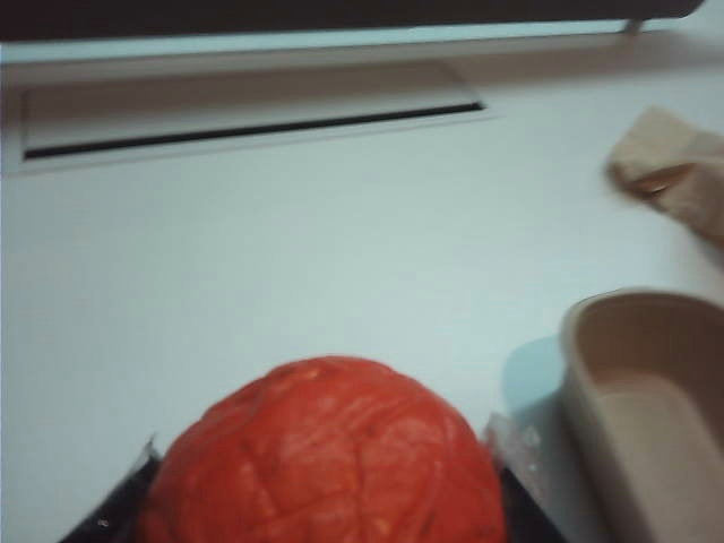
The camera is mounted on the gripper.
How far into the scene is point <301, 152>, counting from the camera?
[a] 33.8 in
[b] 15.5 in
[b]
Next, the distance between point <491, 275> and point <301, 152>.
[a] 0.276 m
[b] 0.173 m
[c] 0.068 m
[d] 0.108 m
[b]
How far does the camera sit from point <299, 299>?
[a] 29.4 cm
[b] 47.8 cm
[a]
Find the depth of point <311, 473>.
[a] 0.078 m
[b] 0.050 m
[a]
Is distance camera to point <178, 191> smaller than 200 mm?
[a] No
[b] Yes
[a]
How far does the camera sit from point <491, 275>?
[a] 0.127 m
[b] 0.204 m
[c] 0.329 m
[c]
